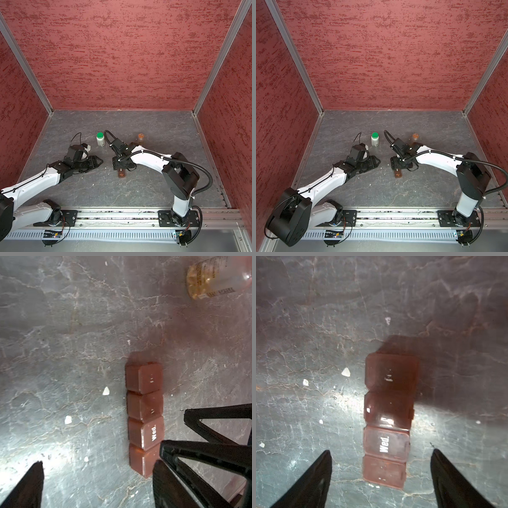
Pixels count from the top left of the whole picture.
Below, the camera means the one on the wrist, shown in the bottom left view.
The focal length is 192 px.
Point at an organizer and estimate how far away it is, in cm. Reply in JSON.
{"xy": [144, 400], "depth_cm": 20.1}
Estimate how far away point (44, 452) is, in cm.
15.8
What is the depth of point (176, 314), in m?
0.278
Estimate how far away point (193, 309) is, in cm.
31.0
